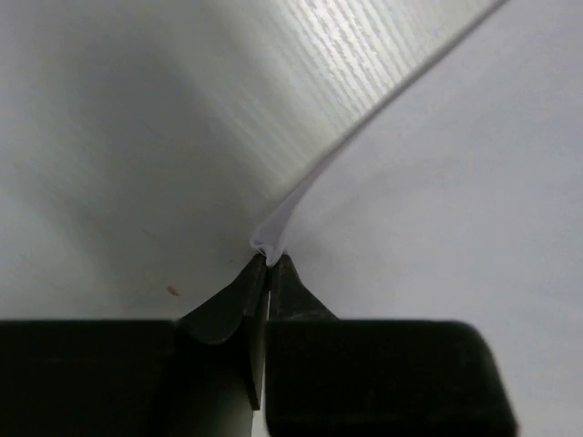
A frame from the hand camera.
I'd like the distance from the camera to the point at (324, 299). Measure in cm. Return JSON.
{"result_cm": 16.6}
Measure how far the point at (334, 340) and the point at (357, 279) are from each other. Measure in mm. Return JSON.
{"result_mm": 133}
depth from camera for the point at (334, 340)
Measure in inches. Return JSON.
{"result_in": 1.3}
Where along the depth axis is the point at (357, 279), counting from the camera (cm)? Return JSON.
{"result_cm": 16.2}
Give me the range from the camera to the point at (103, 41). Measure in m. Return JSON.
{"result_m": 0.105}
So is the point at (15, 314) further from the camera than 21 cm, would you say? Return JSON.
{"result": false}
